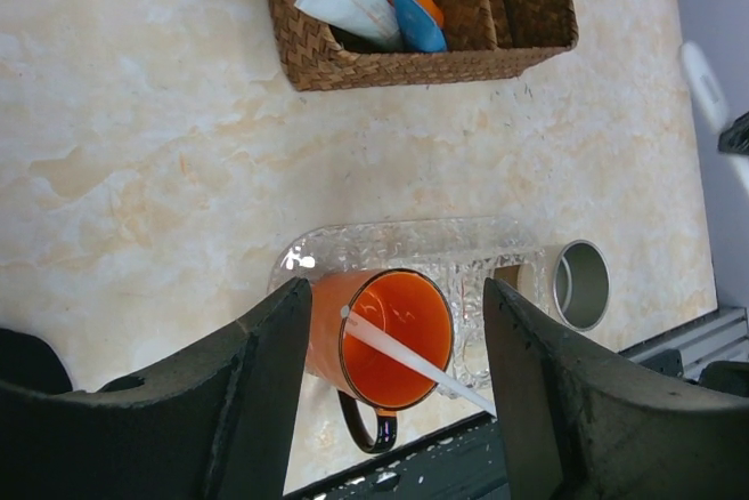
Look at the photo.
(1) If the arm is centered on the orange mug at x=392, y=297 and needs to be centered on the slim white toothbrush at x=701, y=80, does it move right or left in the camera view?
Solution: right
(2) Does dragging the slim white toothbrush at x=701, y=80 rightward take it away from the middle of the image?
Solution: yes
